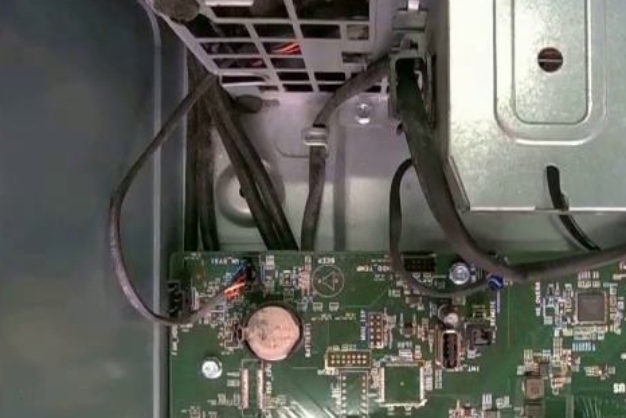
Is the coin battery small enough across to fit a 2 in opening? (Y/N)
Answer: Y
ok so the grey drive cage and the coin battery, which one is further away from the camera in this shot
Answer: the coin battery
